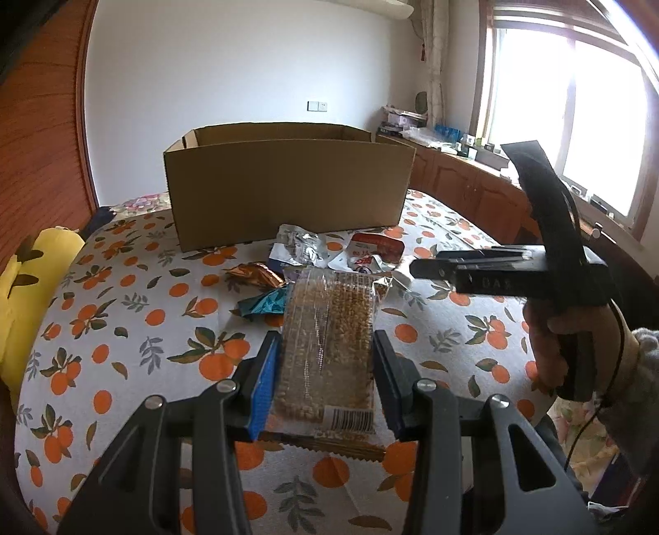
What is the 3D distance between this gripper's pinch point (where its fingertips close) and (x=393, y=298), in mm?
128

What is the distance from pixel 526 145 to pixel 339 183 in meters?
0.216

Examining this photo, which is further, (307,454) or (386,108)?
(386,108)

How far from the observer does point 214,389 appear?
70 mm

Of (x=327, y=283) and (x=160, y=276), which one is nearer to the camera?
(x=327, y=283)

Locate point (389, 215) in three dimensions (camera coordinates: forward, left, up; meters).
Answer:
(0.353, -0.088, 0.082)

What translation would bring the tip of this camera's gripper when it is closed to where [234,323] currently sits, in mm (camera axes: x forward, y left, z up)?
(67, 78, -8)

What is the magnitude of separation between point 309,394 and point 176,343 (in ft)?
0.454

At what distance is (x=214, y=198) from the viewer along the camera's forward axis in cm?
24.5

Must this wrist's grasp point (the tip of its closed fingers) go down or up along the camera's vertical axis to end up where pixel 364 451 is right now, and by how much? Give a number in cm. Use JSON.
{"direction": "down", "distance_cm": 3.5}

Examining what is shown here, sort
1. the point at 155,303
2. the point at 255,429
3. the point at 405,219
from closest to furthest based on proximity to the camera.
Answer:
the point at 255,429 → the point at 155,303 → the point at 405,219

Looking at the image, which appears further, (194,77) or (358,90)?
(358,90)

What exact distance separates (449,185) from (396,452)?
172.1cm

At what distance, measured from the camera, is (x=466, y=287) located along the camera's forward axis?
0.154 meters

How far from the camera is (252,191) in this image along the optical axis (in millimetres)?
257

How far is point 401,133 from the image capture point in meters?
1.803

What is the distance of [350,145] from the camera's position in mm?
262

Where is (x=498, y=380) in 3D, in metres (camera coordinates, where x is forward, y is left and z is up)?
(0.166, -0.146, -0.093)

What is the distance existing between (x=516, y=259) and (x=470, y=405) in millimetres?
135

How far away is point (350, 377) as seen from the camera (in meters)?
0.099

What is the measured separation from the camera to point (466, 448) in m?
0.120

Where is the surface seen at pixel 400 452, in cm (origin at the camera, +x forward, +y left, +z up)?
(12.4, -4.5, -11.2)

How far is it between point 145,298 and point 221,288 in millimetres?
84

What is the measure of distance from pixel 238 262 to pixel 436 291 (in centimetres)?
21.8

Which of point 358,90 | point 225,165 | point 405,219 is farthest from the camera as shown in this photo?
point 358,90

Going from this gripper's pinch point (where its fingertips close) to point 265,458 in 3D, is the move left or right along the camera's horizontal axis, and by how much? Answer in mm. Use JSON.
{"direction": "left", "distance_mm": 36}

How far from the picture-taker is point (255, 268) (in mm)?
229
